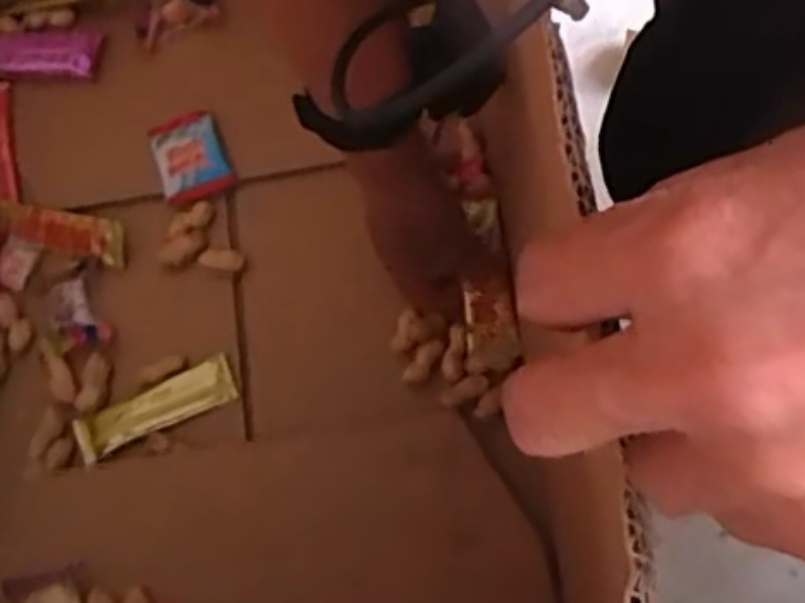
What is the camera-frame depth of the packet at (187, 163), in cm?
68.2
